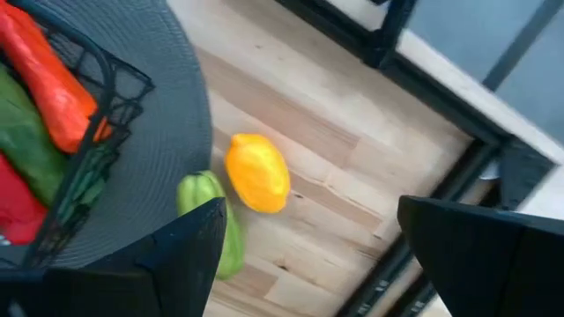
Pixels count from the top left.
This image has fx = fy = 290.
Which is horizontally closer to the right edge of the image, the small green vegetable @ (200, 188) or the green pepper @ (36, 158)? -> the small green vegetable
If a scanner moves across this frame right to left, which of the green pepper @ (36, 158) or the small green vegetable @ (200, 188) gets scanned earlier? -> the small green vegetable
